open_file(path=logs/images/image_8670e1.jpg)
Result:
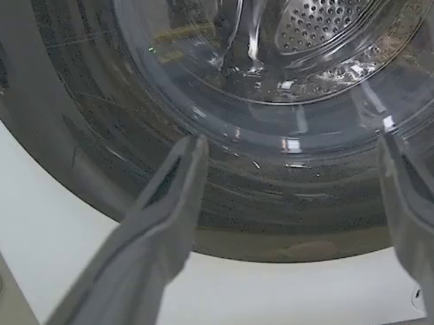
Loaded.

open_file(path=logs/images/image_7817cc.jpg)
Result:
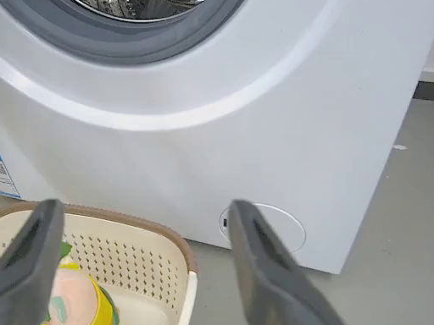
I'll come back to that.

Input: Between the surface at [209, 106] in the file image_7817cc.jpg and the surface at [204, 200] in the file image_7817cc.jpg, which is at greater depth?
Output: the surface at [204, 200] in the file image_7817cc.jpg
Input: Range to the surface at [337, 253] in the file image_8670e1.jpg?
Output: 406 mm
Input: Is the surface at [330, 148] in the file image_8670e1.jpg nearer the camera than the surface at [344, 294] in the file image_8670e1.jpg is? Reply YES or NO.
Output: YES
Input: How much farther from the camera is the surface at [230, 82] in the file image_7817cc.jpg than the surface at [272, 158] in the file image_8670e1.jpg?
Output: 65 mm
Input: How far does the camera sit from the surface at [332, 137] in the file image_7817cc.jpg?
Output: 455 mm
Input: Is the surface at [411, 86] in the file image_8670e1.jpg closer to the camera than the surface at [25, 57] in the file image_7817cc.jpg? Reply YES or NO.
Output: YES
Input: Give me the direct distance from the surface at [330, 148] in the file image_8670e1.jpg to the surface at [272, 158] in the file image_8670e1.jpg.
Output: 55 mm
